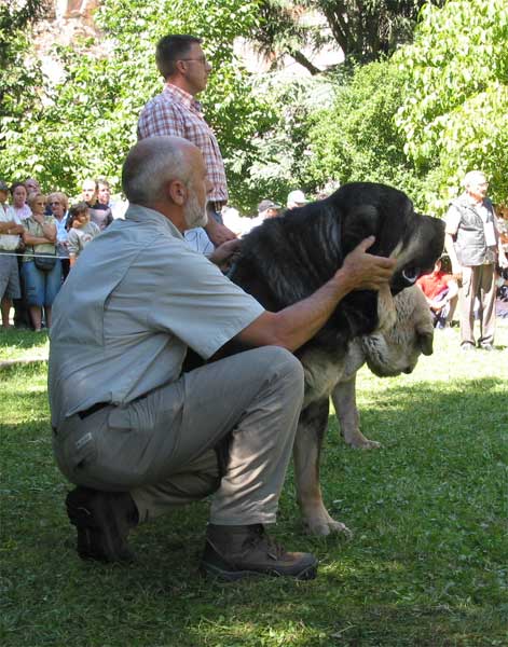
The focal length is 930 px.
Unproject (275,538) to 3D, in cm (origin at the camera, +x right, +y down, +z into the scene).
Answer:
(10, 98, 420)

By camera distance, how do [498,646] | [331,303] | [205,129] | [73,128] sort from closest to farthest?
[498,646], [331,303], [205,129], [73,128]

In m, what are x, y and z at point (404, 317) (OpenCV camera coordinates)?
(0.90, -0.04, 5.50)

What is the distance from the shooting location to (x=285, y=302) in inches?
156

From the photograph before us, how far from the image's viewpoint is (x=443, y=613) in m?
3.23

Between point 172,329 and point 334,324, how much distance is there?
3.17 feet

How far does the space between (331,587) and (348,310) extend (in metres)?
1.21

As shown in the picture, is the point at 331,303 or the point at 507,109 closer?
the point at 331,303

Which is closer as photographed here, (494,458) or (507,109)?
(494,458)

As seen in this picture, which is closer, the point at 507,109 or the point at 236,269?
the point at 236,269

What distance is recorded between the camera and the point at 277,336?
3.52m

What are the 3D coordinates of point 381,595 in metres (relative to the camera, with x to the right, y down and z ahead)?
(0.47, 1.00, 3.42)

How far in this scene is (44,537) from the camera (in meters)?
4.21

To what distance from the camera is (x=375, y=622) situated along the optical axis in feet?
10.3

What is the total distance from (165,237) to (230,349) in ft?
1.74

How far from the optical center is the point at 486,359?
10820 millimetres

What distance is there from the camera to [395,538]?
13.4 feet

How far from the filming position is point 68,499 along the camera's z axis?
12.1ft

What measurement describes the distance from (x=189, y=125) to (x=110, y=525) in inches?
108

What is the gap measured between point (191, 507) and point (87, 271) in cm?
167

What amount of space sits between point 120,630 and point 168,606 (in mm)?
252

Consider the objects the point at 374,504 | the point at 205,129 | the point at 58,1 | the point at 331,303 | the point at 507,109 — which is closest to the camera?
the point at 331,303

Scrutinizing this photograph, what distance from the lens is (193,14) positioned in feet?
78.0
